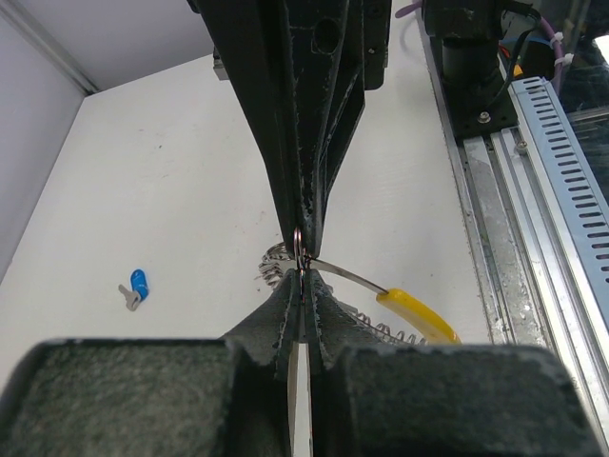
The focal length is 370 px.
(1) If the small silver key at (131, 297) were moved slightly rightward in the frame, would it get farther from the yellow segment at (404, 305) in the image?
Solution: no
(2) If the small silver key at (131, 297) and the yellow segment swapped places, would the small silver key at (131, 297) end up farther right in the picture?
Solution: yes
(3) A robot reported the small silver key at (131, 297) as the more distant object compared with the yellow segment. Was that report accurate?
Solution: yes
(4) Suppose a lens blur is added that grows stronger with distance from the camera. Which of the small silver key at (131, 297) or the yellow segment would be more blurred?
Solution: the small silver key
